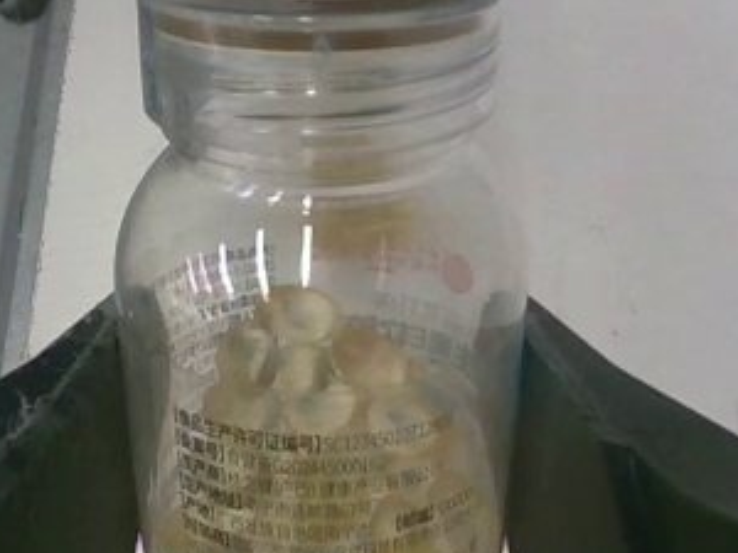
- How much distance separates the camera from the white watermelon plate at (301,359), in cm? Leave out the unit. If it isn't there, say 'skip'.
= skip
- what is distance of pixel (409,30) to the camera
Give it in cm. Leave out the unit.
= 8.9
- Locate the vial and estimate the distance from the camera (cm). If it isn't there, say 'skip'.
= (321,438), 10.3 cm
